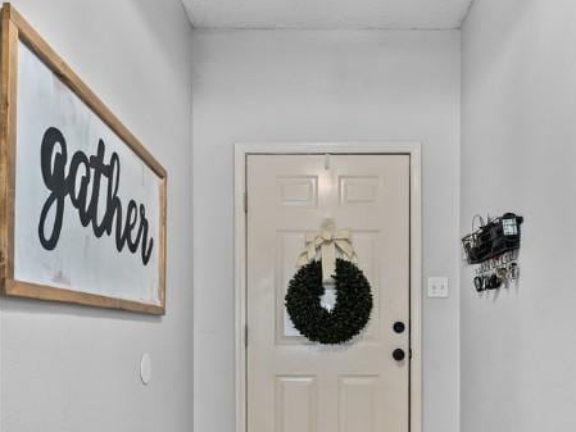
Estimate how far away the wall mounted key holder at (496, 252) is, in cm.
257.7
